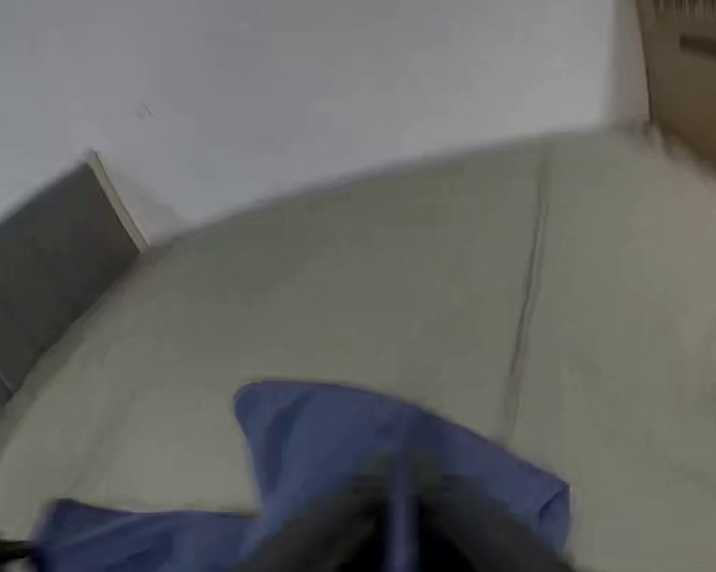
distance camera to the spot at (447, 119) - 834 mm
distance camera to the spot at (538, 469) - 220 mm
distance camera to the spot at (128, 288) - 897 mm
distance camera to the spot at (278, 241) - 732 mm
distance camera to the spot at (206, 151) - 1001 mm
